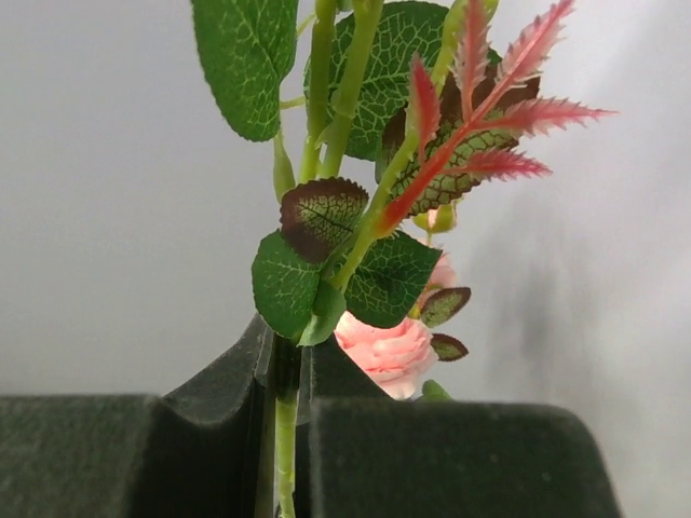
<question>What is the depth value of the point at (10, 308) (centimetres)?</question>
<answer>That's 58.9 centimetres.</answer>
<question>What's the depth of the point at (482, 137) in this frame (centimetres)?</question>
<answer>8.8 centimetres, roughly.</answer>
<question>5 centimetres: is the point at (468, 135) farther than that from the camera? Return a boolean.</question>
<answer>True</answer>
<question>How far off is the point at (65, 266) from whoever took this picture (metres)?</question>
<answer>Somewhere near 0.587 metres.</answer>
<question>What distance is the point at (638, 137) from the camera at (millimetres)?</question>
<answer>253 millimetres.</answer>
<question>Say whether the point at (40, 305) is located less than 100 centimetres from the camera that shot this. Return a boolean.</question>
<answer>True</answer>
